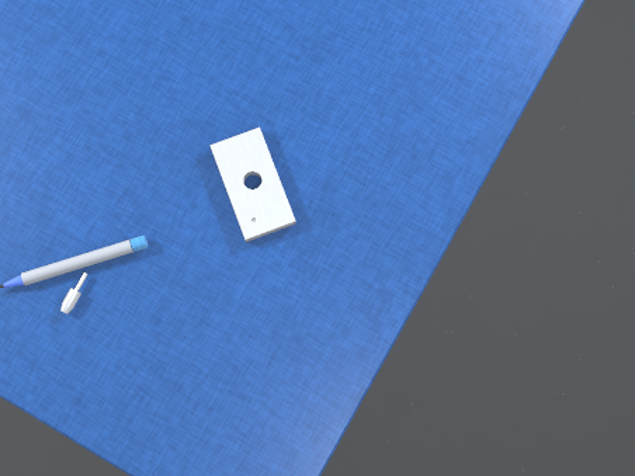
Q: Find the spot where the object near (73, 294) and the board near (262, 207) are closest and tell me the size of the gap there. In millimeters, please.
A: 144
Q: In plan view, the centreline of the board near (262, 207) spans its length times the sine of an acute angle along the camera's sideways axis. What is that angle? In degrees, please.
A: 26
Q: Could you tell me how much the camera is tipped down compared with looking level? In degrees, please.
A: 79
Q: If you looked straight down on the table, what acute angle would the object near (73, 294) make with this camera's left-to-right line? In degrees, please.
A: 62
